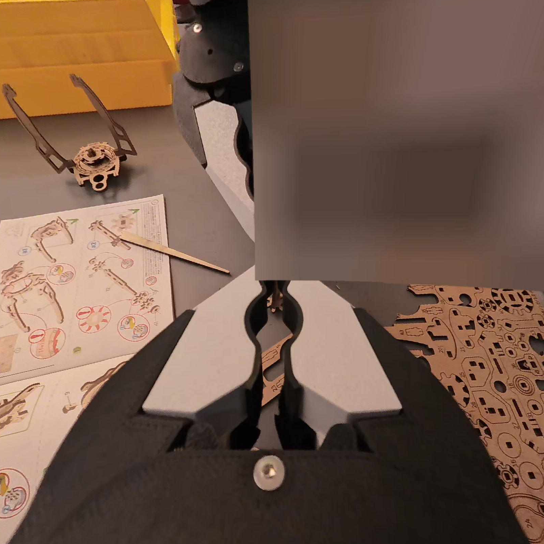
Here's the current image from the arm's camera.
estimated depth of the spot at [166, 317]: 0.204 metres
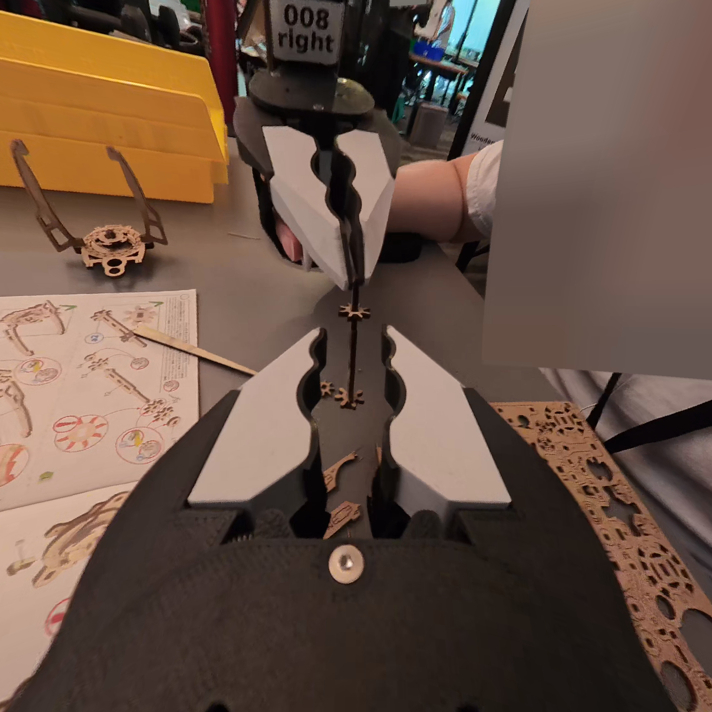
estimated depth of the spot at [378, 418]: 0.208 metres
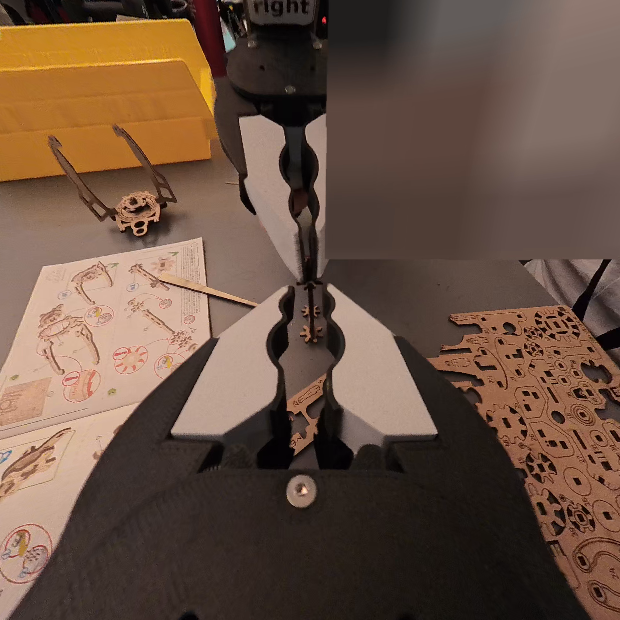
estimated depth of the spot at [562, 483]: 0.145 metres
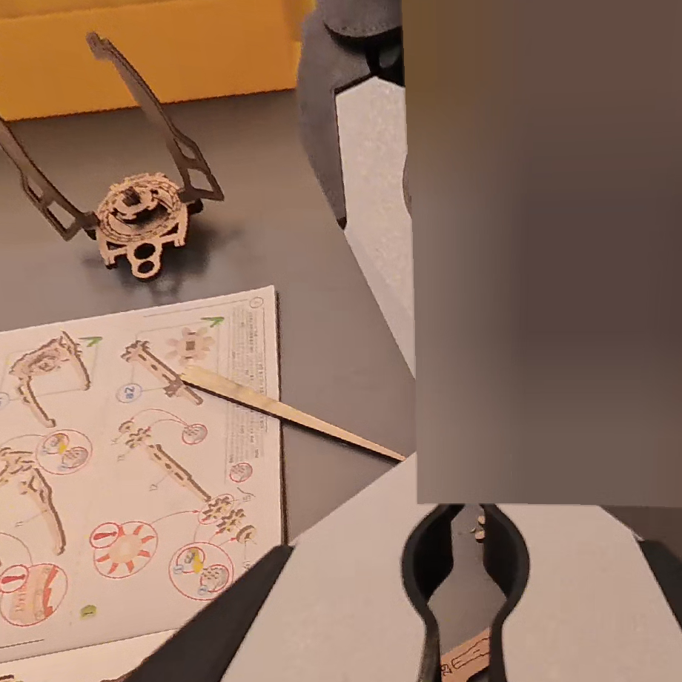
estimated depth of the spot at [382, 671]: 0.068 metres
